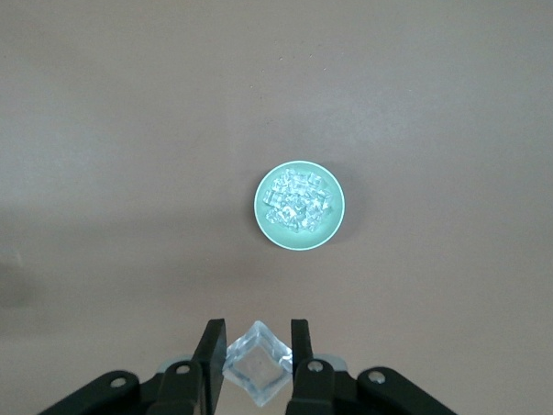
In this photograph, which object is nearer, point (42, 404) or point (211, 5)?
point (211, 5)

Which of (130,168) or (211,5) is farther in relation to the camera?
(130,168)

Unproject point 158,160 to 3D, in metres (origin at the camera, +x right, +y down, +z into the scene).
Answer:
(-0.194, -0.078, 0.586)

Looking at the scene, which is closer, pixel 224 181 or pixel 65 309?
pixel 224 181

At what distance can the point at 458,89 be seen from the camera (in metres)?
0.545

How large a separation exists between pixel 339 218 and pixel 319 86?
0.210m

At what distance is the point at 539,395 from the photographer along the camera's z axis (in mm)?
604

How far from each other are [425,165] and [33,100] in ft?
2.122

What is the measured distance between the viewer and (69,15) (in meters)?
0.563

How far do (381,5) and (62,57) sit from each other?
1.670 feet

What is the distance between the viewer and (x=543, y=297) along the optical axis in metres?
0.580

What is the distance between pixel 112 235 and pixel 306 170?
1.143 ft

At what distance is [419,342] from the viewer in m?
0.602

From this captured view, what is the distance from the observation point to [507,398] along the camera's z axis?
608 millimetres

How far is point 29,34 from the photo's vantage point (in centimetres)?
57.0

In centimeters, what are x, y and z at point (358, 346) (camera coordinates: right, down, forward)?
(14.2, 24.1, 60.9)

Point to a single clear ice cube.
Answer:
(257, 363)

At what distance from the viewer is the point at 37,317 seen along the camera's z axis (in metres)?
0.635
